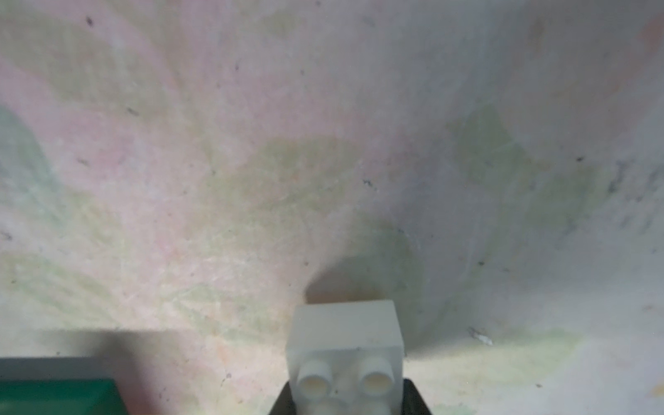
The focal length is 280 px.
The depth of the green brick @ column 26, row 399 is 10.3 centimeters.
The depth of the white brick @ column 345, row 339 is 7.5 centimeters.
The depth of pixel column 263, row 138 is 7.9 centimeters.
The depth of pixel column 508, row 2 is 6.8 centimeters.
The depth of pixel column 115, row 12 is 7.2 centimeters.
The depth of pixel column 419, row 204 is 8.3 centimeters.
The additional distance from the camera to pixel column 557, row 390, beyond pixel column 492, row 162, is 2.5 centimeters.
